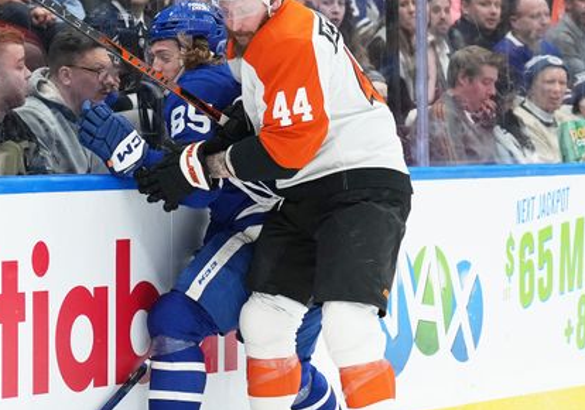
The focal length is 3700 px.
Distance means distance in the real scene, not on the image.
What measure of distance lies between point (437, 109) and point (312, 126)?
135 inches

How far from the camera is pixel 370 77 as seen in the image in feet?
36.0

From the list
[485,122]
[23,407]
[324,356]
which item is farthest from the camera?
[485,122]

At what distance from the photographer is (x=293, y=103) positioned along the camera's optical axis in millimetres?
8046

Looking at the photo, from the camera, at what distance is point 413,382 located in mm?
10332

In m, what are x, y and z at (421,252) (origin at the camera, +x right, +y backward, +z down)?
(0.36, -10.43, 0.13)

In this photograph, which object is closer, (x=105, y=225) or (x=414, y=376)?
(x=105, y=225)

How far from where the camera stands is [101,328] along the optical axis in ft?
28.0

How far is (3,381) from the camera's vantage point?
26.3 ft

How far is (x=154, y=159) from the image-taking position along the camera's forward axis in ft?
28.5

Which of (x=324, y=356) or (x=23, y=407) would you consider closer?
(x=23, y=407)

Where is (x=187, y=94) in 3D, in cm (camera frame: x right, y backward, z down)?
(-25, -875, -26)

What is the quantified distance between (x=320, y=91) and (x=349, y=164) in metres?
0.37

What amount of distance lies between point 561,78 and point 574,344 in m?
1.24

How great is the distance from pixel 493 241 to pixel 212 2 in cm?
216

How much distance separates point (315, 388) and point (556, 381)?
242cm

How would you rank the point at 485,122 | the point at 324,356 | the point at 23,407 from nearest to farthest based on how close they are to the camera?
1. the point at 23,407
2. the point at 324,356
3. the point at 485,122

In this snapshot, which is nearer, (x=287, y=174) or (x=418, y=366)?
(x=287, y=174)

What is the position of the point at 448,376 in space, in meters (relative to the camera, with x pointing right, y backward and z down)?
(0.45, -10.60, 0.49)

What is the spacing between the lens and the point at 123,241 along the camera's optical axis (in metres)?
8.68

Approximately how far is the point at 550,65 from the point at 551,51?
0.17ft

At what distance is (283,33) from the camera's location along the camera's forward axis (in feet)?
26.6

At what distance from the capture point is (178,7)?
8.84 metres
